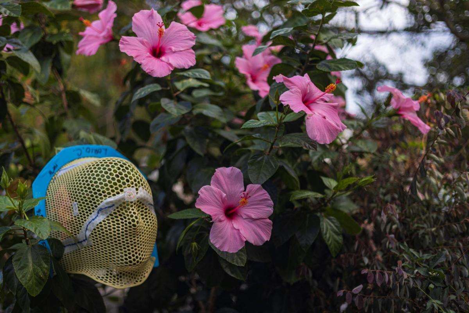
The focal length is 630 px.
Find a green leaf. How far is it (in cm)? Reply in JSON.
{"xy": [32, 267], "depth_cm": 99.7}
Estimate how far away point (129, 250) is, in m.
1.068
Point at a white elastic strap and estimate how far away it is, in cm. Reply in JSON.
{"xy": [104, 213], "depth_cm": 105.0}
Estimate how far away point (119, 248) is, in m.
1.061
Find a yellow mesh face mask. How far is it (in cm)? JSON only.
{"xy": [103, 218], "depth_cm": 105.0}
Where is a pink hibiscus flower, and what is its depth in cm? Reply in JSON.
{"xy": [236, 210], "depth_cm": 105.1}
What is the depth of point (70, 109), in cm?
153.6
